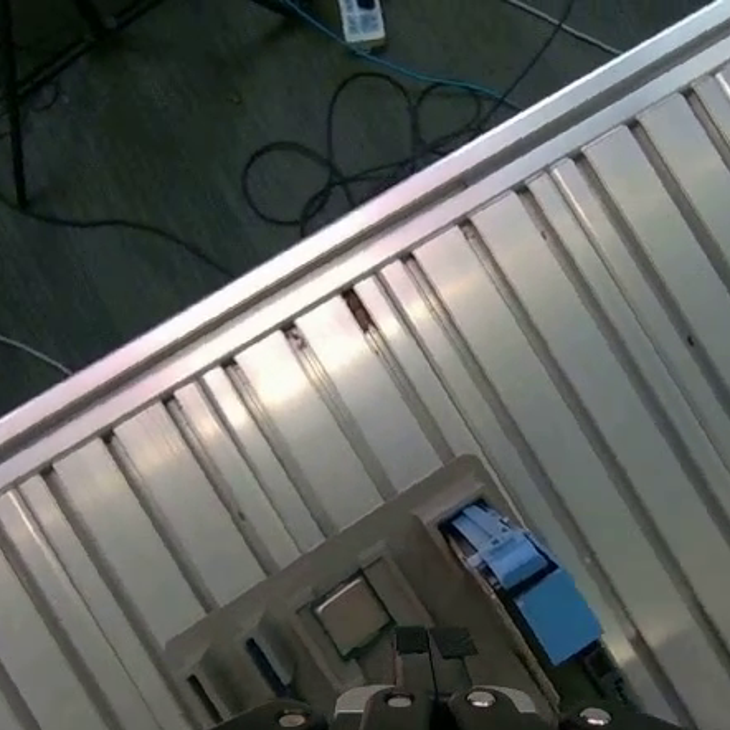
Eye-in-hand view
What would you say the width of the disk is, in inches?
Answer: 0.8 in.
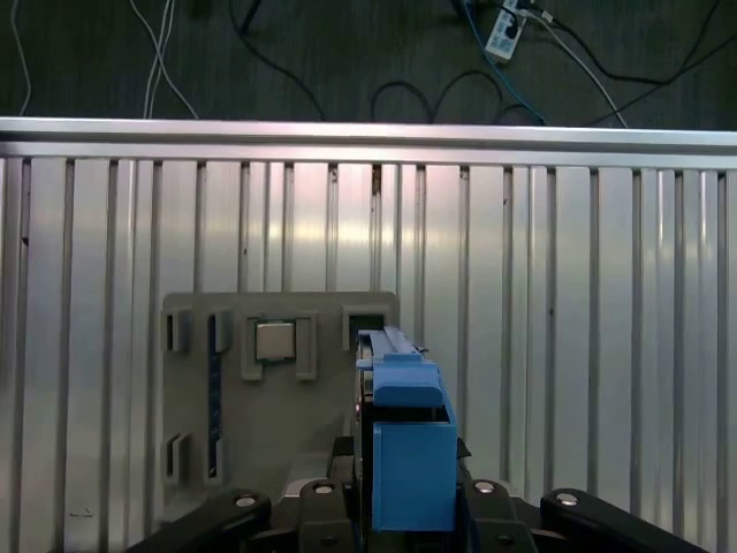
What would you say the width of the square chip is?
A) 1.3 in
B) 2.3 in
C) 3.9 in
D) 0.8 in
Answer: A) 1.3 in
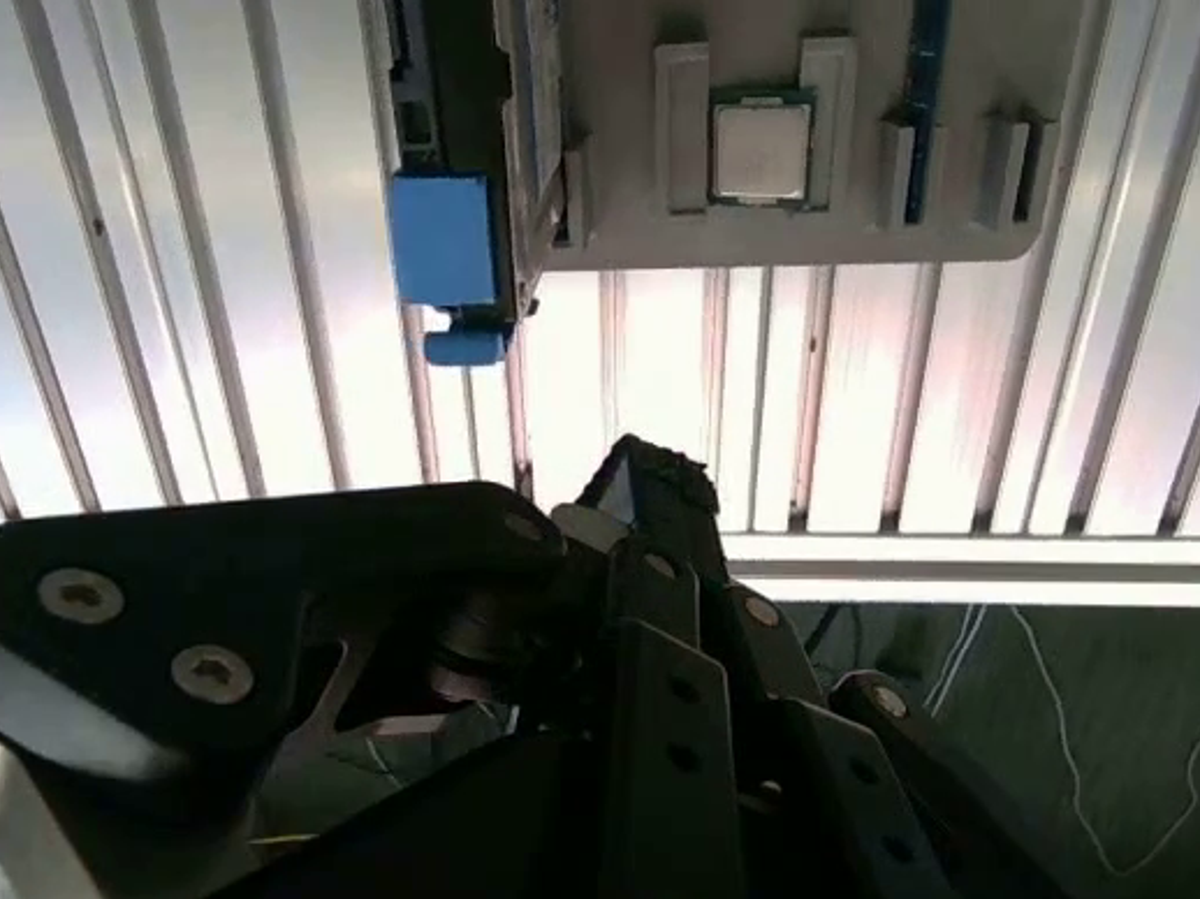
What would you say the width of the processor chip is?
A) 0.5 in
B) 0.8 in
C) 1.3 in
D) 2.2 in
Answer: C) 1.3 in
